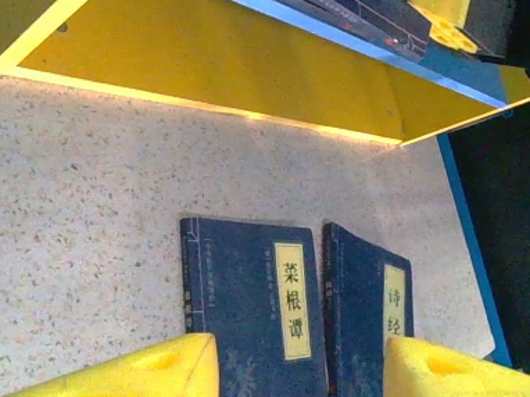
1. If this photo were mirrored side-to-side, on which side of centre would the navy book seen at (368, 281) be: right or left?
Left
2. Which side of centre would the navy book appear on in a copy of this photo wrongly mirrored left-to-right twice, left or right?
Right
